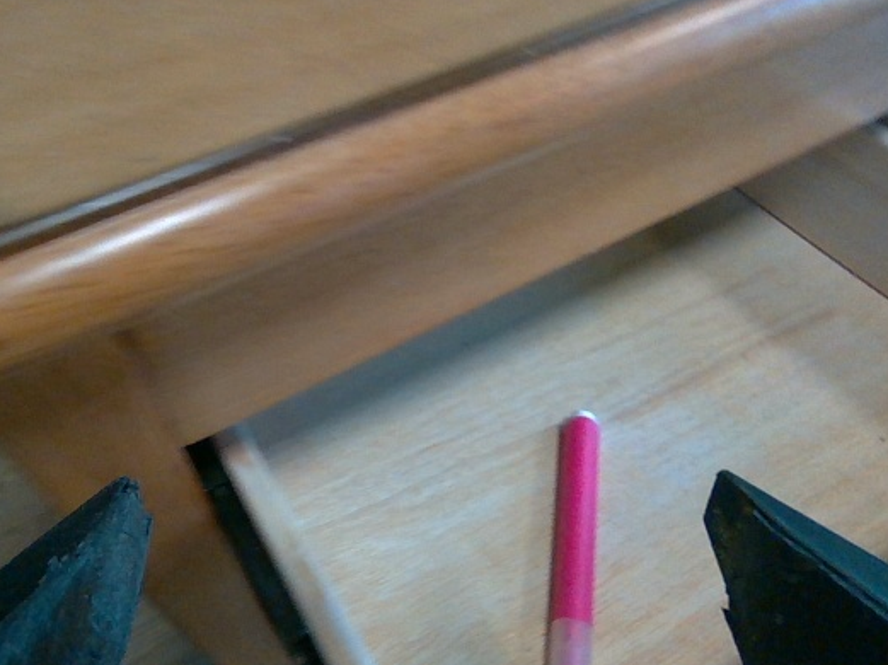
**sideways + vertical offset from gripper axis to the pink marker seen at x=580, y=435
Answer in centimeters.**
right by 9.6 cm, down by 11.5 cm

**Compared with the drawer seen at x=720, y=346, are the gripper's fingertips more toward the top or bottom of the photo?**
bottom

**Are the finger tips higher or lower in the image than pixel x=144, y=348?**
lower

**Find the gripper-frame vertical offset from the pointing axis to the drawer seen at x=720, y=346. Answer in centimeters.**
down by 9.7 cm

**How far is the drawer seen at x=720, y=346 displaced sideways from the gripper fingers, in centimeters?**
right by 18.3 cm

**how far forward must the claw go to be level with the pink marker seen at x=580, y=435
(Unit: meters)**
roughly 0.178 m

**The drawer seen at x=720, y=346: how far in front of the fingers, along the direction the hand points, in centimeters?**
roughly 23.3 cm

